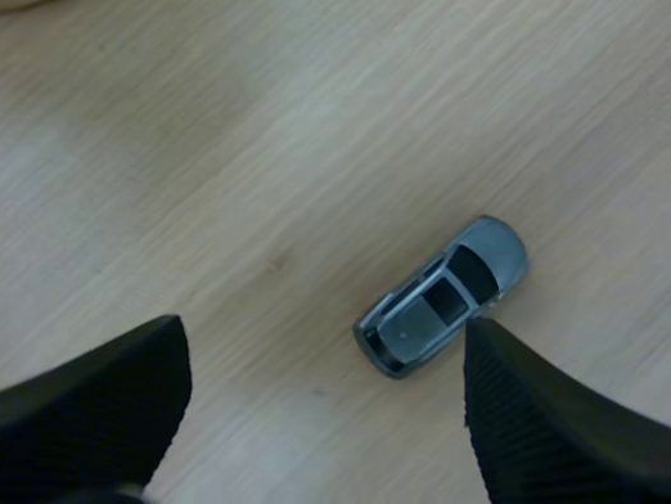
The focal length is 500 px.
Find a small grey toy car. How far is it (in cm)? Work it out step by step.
Pixel: (444, 295)
Edges: (371, 359), (516, 234)
Apparent span = sqrt((516 - 371)^2 + (359 - 234)^2) = 191 px
Real span: about 6.6 cm
Distance = focal length * real span / apparent span = 500 * 6.6 / 191 = 17.3 cm
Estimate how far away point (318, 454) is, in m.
0.18
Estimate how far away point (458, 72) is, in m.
0.20
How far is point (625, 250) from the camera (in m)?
0.19
